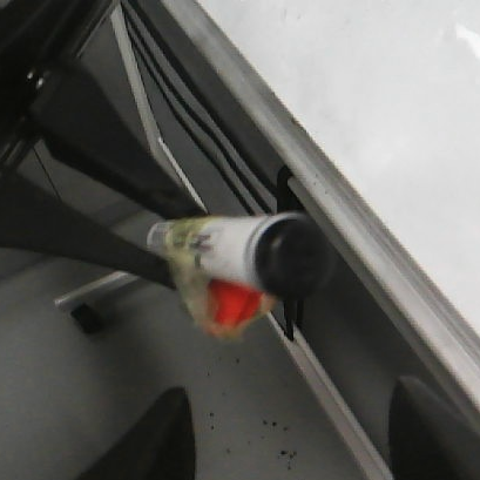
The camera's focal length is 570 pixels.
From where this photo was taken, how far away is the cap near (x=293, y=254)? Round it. About 10 centimetres.
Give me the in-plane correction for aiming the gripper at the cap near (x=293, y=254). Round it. Just 0 centimetres to the left and 4 centimetres up.
